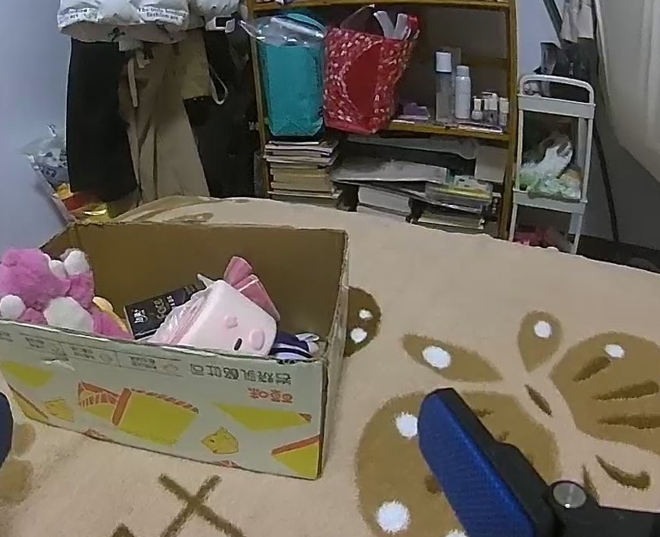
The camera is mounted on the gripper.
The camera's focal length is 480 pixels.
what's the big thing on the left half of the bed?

an open cardboard box

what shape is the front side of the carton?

It's a long rectangle.

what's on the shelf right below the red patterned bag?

stacks of books and papers

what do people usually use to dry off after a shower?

a towel

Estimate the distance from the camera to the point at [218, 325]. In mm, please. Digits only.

286

